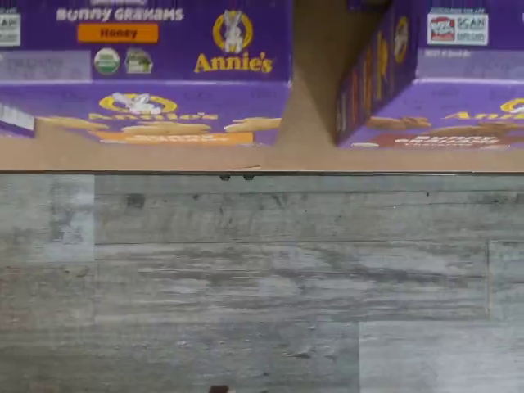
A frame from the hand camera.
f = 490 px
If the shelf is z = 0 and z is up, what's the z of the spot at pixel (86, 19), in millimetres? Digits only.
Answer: 202
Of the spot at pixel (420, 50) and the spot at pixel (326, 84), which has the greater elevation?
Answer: spot at pixel (420, 50)
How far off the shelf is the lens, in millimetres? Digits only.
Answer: 404
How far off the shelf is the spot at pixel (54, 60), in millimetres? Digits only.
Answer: 201
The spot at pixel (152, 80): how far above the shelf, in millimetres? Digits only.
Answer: 201
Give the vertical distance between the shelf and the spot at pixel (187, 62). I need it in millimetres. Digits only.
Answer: 202
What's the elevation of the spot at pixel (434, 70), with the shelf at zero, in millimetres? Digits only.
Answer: 202
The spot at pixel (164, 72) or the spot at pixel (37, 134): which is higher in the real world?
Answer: spot at pixel (164, 72)
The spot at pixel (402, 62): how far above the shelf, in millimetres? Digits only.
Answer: 185
